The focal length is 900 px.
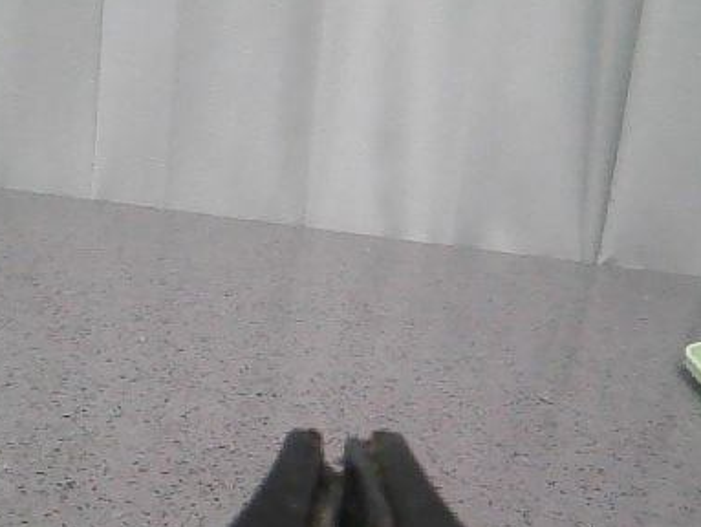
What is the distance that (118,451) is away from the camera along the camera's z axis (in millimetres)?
353

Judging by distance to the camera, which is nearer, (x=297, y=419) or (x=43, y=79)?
(x=297, y=419)

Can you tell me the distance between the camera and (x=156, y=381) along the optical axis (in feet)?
1.390

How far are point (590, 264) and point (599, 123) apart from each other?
12.0cm

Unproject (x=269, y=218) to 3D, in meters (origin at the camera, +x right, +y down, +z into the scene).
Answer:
(-0.070, -0.039, 0.780)

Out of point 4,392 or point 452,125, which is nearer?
point 4,392

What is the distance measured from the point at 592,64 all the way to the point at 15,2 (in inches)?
18.45

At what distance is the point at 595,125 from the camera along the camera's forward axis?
2.489ft

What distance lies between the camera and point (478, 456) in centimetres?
38.8

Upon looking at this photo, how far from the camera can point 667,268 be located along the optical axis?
2.592ft

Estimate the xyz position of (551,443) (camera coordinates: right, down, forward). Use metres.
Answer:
(0.092, 0.083, 0.409)

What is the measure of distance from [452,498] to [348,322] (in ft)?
0.674

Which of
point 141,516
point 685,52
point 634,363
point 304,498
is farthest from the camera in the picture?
point 685,52

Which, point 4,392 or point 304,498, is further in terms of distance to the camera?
point 4,392

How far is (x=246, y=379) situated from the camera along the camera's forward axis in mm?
439

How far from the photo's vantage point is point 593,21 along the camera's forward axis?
2.415 ft

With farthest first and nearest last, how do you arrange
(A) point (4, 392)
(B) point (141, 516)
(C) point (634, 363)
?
(C) point (634, 363) → (A) point (4, 392) → (B) point (141, 516)

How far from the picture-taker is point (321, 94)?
0.751m

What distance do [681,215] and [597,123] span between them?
110 mm

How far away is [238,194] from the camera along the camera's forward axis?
774 mm

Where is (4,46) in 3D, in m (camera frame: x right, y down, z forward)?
(-0.280, -0.175, 0.740)

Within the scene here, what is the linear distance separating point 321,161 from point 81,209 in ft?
0.660

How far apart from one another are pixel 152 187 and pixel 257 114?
110 millimetres
